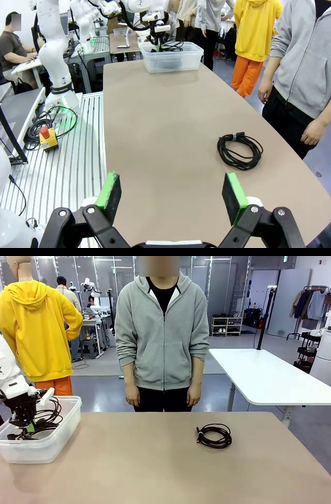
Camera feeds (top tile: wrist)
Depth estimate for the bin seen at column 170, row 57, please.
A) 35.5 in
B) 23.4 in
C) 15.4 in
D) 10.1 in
A

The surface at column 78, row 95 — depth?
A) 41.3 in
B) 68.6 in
A

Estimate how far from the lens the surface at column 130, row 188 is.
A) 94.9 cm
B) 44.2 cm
B

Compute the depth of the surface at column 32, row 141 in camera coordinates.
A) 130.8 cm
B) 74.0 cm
B

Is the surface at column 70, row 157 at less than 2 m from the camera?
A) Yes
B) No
A

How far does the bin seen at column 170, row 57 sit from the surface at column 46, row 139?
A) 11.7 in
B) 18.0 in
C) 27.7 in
C

